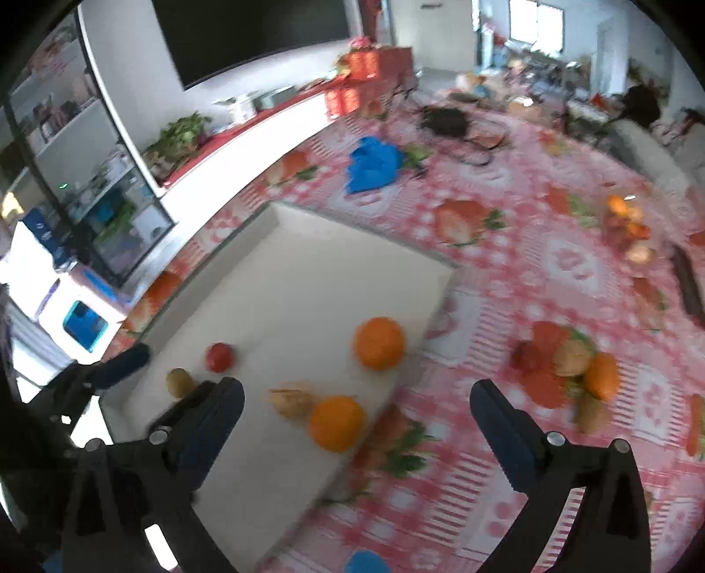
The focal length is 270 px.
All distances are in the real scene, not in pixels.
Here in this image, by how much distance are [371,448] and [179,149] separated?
1.711 metres

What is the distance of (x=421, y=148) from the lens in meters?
0.365

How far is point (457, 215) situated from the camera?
26.9 cm

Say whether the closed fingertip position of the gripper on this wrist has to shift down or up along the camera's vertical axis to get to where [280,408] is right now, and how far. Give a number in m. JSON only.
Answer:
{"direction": "down", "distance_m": 0.032}

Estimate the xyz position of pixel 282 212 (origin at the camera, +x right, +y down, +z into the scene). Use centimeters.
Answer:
(-7.8, -9.5, 27.4)

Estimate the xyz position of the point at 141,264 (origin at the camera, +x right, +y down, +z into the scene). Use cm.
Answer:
(-119.0, -20.4, 115.7)

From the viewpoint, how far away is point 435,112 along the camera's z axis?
1.193 ft

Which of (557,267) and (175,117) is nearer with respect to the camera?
(557,267)

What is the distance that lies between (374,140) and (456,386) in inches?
13.26

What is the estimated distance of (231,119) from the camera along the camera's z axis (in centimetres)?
142.9

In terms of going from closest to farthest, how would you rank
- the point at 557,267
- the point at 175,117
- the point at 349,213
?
the point at 557,267 < the point at 349,213 < the point at 175,117

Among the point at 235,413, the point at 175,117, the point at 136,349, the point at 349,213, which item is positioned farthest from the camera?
the point at 175,117

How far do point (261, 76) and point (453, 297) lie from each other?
2.193 metres

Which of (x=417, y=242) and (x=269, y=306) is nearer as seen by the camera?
(x=269, y=306)

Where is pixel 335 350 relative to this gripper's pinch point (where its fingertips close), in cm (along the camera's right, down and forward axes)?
(-1.6, 0.0, 7.0)

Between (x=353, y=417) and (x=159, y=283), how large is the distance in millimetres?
239

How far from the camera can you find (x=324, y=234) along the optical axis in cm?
26.0

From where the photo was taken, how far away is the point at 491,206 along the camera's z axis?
0.891 feet

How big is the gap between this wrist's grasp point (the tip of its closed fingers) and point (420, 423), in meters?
0.072

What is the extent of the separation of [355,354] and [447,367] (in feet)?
0.219

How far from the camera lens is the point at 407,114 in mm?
460

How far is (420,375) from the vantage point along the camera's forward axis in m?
0.184

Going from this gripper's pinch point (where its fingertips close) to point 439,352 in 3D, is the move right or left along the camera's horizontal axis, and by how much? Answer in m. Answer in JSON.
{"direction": "right", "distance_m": 0.061}

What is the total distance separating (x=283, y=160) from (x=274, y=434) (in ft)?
1.077

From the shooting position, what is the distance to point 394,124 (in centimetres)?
43.3

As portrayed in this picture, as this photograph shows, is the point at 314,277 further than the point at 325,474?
Yes

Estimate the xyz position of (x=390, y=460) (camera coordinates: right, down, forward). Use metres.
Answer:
(0.023, 0.104, 0.154)
